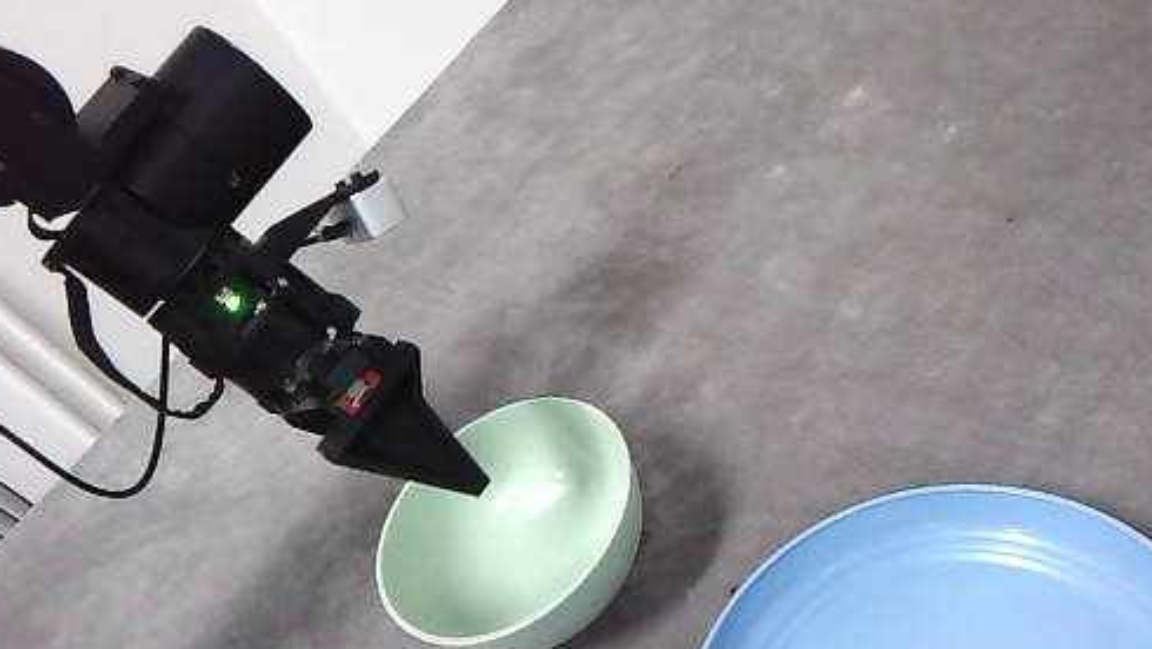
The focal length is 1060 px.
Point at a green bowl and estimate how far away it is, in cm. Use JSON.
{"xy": [506, 572], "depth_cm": 53.0}
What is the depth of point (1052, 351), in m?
0.480
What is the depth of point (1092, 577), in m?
0.397
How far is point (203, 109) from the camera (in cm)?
41.4
